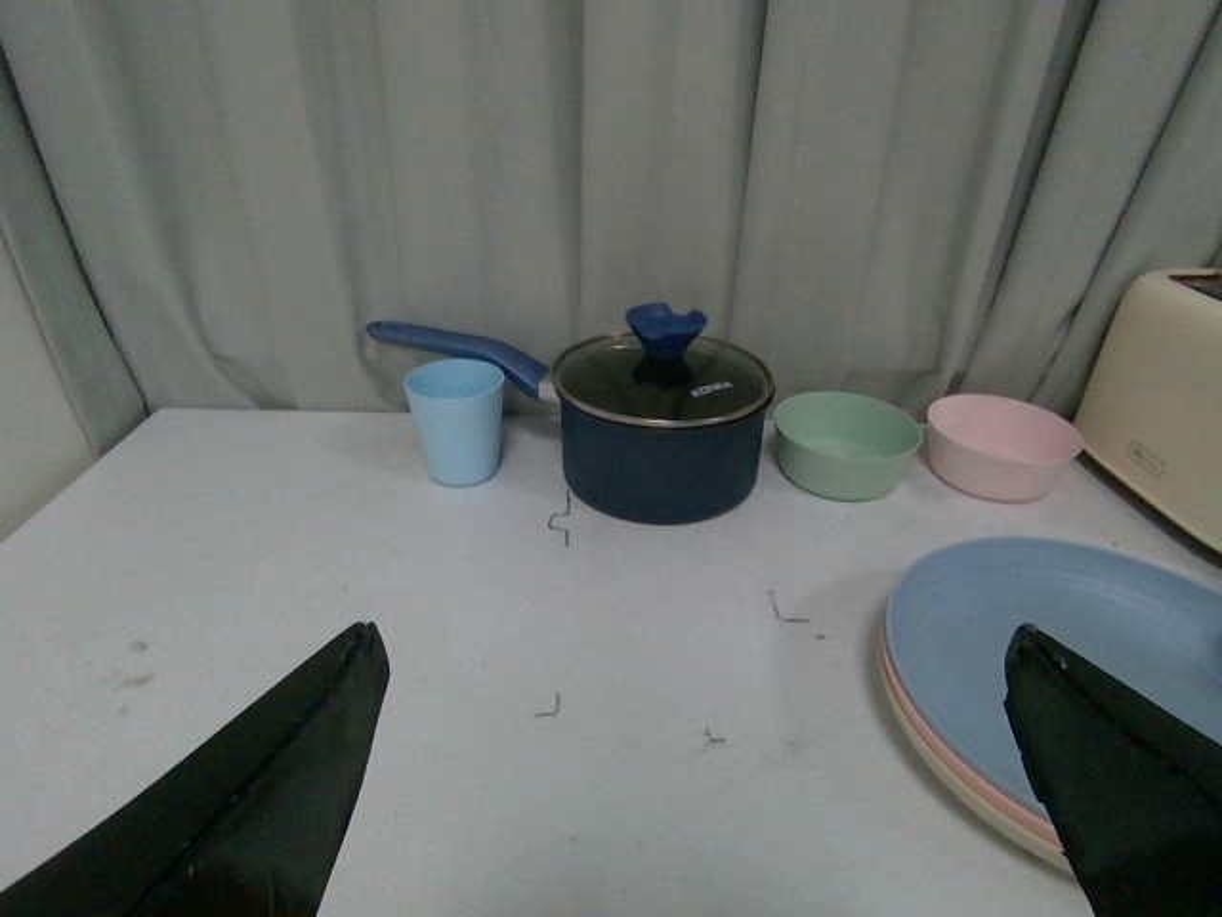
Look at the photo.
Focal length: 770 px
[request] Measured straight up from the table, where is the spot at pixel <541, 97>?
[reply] 285 millimeters
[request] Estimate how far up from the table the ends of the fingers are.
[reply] 255 millimeters
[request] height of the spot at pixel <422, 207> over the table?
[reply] 207 millimeters
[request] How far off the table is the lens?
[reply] 324 millimeters
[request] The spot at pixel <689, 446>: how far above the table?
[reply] 75 millimeters
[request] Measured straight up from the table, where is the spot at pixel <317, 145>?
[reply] 253 millimeters
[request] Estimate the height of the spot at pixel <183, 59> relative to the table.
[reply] 309 millimeters
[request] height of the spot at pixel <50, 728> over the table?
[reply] 0 millimeters
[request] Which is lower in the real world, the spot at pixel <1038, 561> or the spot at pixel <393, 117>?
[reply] the spot at pixel <1038, 561>
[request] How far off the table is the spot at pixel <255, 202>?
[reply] 211 millimeters
